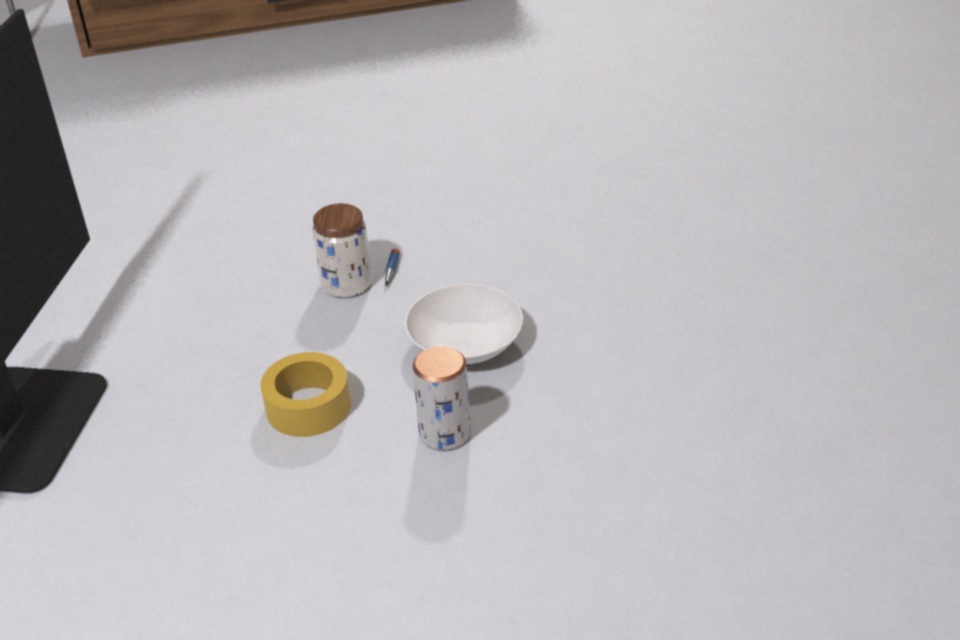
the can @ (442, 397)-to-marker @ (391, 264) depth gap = 1.2 feet
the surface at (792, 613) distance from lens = 4.3 feet
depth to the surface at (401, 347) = 5.5 feet
